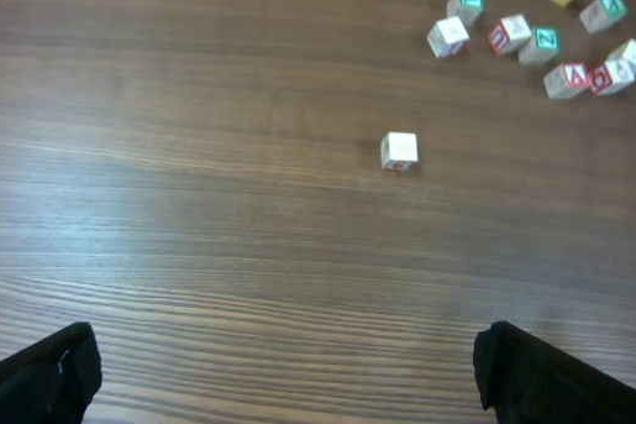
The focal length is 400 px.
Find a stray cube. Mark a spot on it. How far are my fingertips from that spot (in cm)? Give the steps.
Where the fingertips would meet: at (288, 344), depth ≈ 9.5 cm
Stray cube: at (398, 145), depth ≈ 41.1 cm
Forward = object depth − fingertip depth = 41.1 − 9.5 = 31.6 cm
Right of the fingertips ≈ 10.9 cm
Down from the fingertips ≈ -9.2 cm
Straight-line distance = √(forward² + right² + down²) = √(31.6² + 10.9² + (-9.2)²) = 34.7 cm
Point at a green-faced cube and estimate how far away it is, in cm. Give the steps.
Position in the image: (541, 48)
Edge pixels: (539, 27), (539, 63)
Span in the image = 63 − 27 = 36 px
Physical span ≈ 4.0 cm
Distance from the camera = focal length × physical span ÷ span in the image = 400 × 4.0 ÷ 36 = 44.4 cm
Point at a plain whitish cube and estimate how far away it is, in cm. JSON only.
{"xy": [631, 52], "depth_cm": 47.2}
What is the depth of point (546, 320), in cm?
41.1
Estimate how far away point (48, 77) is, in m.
0.426
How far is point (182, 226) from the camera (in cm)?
39.9
